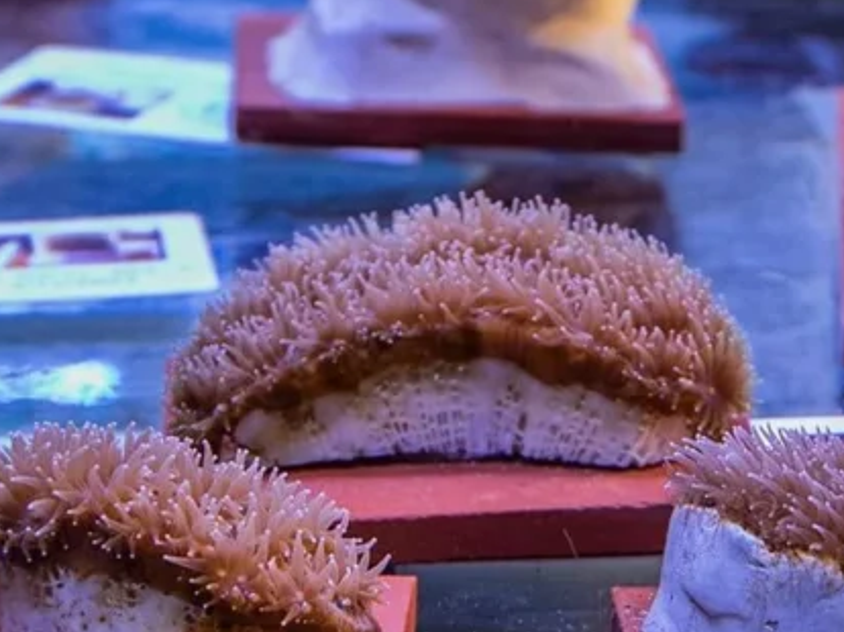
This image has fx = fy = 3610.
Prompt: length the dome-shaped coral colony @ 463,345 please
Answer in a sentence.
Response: The actual length of the dome-shaped coral colony @ 463,345 is close to 7.5 centimetres.

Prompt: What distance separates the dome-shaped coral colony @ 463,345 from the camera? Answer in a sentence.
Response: From where the picture was taken, the dome-shaped coral colony @ 463,345 is about 47.0 centimetres away.

